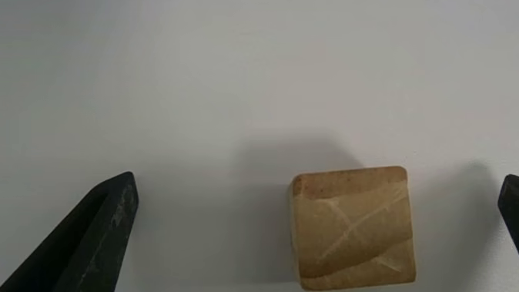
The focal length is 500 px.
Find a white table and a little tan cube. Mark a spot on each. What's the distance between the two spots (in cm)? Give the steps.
White table: at (278, 62), depth: about 14.1 cm
Little tan cube: at (353, 229), depth: about 11.1 cm
Gap across the image: about 4.9 cm
Depth gap = 14.1 - 11.1 = 3.0 cm
Distance = sqrt(gap across the image^2 + depth gap^2) = sqrt(4.9^2 + 3.0^2) = 5.7 cm
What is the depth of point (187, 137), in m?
0.139
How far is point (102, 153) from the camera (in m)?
0.138
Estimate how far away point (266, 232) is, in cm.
13.8
